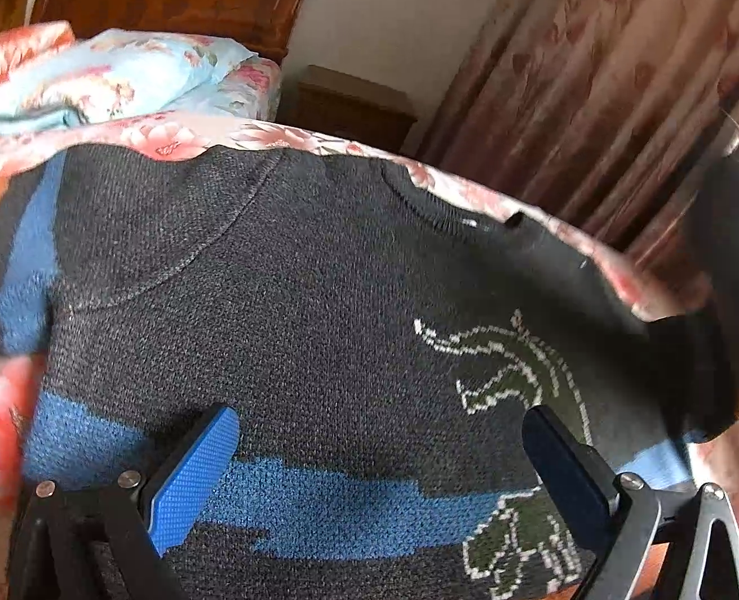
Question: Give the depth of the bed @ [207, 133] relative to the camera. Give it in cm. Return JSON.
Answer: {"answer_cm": 24.5}

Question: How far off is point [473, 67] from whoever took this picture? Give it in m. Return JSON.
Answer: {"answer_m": 1.116}

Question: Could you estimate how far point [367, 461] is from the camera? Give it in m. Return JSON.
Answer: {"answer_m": 0.126}

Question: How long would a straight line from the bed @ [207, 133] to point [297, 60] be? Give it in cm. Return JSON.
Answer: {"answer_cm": 140.1}

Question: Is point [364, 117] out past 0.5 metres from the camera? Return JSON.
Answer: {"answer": true}

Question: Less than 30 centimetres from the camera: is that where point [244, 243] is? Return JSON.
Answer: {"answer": true}

